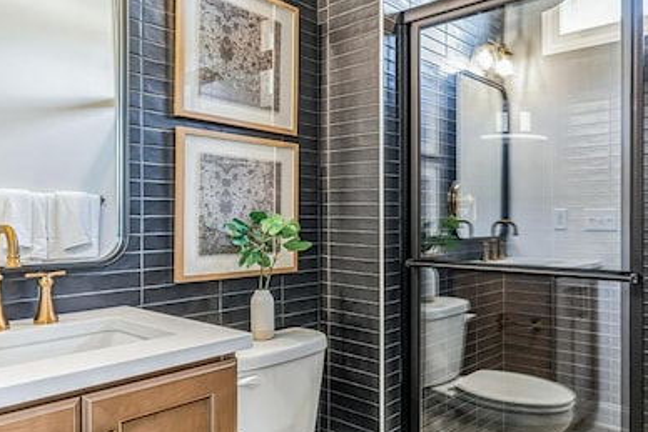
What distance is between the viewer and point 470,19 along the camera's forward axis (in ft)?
5.93

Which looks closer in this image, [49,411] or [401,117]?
[49,411]

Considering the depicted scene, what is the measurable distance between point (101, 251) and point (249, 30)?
84 cm

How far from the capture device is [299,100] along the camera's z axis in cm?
194

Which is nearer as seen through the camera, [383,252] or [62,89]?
[62,89]

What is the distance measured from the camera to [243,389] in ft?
4.79

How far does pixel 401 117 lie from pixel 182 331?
106cm

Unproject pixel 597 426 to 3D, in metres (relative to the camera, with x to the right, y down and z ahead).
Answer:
(0.95, 0.74, 1.70)

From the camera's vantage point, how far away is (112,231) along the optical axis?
4.91 feet

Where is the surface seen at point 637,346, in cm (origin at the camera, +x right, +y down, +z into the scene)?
(86, 36, 134)

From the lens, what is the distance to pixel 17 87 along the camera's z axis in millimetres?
1390

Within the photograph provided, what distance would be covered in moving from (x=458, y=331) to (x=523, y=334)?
0.29 m

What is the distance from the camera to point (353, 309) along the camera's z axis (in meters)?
1.88

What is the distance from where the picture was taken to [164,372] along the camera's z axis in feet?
3.45

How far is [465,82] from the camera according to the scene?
1.96 metres

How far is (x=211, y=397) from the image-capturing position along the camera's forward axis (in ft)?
3.66

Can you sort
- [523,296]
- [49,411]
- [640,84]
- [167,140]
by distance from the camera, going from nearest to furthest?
1. [49,411]
2. [640,84]
3. [167,140]
4. [523,296]

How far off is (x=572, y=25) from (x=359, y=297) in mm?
1166

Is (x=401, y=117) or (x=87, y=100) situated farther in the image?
(x=401, y=117)

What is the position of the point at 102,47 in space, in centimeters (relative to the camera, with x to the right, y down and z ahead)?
(-57, -44, 150)

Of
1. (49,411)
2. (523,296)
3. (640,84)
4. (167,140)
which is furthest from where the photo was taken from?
(523,296)

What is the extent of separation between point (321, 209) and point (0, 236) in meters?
1.00

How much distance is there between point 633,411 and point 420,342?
723 millimetres
